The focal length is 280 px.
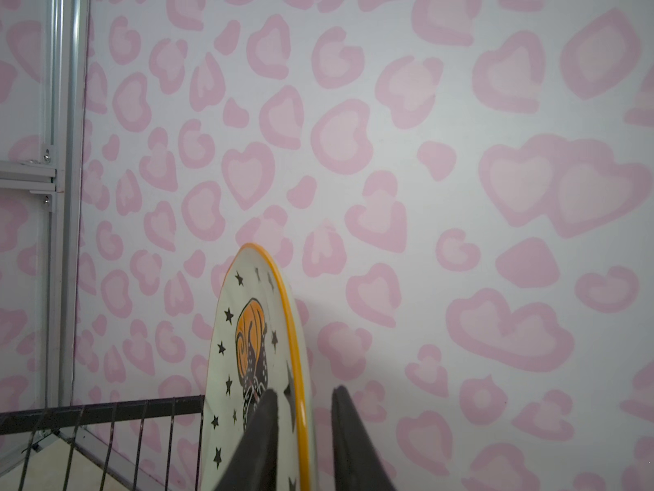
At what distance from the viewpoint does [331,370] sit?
0.32 meters

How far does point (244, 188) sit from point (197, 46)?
6.95 inches

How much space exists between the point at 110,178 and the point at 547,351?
22.20 inches

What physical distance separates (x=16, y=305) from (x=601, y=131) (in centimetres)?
72.7

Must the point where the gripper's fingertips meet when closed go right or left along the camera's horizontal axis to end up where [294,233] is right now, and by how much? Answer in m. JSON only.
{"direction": "left", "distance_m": 0.029}

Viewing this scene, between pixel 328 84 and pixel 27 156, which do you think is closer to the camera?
pixel 328 84

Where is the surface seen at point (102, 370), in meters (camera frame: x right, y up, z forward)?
(-0.376, -0.195, 0.424)

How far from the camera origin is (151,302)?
1.254 ft

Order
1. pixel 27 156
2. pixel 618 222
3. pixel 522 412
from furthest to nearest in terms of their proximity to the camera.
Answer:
1. pixel 27 156
2. pixel 522 412
3. pixel 618 222

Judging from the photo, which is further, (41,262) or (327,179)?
(41,262)

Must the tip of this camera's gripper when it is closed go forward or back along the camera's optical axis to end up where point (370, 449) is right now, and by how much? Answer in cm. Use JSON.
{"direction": "back", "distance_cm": 2.5}

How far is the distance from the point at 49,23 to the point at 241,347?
49.2 centimetres

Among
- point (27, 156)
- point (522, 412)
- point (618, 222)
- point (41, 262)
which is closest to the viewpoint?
point (618, 222)

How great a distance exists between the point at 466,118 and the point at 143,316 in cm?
47.3

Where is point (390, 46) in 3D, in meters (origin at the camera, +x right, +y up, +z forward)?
(0.062, 0.186, 0.282)

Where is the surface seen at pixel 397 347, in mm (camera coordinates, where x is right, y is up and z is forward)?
(74, -102, 301)

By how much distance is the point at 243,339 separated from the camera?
166 mm

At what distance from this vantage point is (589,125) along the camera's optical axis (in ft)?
0.82

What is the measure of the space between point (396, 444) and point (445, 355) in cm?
11.1

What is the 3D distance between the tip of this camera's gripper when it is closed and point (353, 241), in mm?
222

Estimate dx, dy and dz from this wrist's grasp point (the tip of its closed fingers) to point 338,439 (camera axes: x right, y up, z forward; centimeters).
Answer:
(1.3, 0.2, -1.9)

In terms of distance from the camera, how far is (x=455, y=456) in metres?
0.29

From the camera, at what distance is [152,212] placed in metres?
0.37

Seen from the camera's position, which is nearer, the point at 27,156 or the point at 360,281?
the point at 360,281

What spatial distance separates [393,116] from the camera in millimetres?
287

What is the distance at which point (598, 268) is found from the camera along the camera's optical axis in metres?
0.26

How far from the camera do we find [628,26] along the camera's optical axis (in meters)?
0.24
